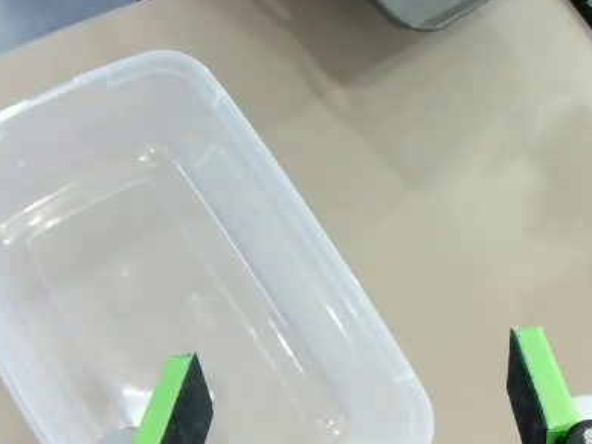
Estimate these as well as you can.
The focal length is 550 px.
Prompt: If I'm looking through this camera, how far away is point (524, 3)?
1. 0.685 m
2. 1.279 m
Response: 1

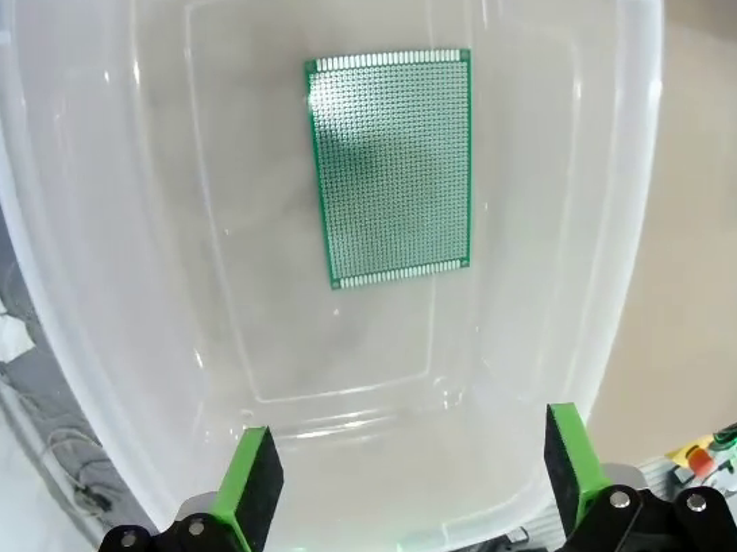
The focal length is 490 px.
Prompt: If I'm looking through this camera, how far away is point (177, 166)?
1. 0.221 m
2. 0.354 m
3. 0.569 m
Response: 1

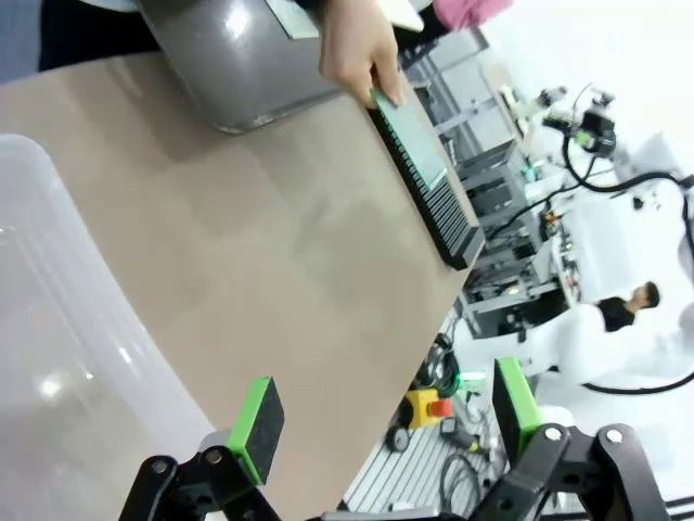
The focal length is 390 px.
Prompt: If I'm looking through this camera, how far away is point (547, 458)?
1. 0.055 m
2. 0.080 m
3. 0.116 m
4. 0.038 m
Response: 2

